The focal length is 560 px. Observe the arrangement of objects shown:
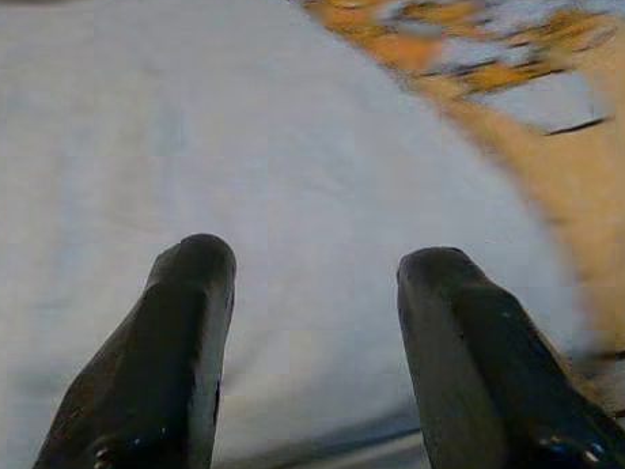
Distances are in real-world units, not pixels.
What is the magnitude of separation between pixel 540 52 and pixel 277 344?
18.78 inches

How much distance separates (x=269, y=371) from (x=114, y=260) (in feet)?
0.454

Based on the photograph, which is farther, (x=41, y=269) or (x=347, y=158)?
(x=347, y=158)

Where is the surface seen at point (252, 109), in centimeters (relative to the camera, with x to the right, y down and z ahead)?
(-6.4, -13.0, 57.7)

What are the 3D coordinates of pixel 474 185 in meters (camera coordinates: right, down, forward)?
(0.126, -0.038, 0.443)

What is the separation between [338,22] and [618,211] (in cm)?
51.4

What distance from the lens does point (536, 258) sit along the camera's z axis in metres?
0.395

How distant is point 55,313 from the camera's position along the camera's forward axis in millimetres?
345

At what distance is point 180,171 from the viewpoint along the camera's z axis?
479 millimetres

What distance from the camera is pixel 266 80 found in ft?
2.097

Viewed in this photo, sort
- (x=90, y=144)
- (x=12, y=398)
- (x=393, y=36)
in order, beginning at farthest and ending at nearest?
1. (x=393, y=36)
2. (x=90, y=144)
3. (x=12, y=398)

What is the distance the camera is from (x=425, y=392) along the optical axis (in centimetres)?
9.1

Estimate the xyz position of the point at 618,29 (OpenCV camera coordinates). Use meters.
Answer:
(0.372, -0.250, 0.698)

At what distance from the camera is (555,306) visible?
38.1cm

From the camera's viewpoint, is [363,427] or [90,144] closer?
[363,427]

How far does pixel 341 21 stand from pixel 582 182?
1.592 feet

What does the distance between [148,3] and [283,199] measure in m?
0.700

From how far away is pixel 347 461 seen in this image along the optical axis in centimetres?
34.8

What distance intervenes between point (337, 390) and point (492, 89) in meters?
0.355

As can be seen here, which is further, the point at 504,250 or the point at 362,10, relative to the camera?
the point at 362,10

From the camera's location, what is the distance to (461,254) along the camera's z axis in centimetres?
10.2

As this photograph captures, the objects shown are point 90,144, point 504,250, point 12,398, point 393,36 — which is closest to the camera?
point 12,398

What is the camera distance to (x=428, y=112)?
1.770ft
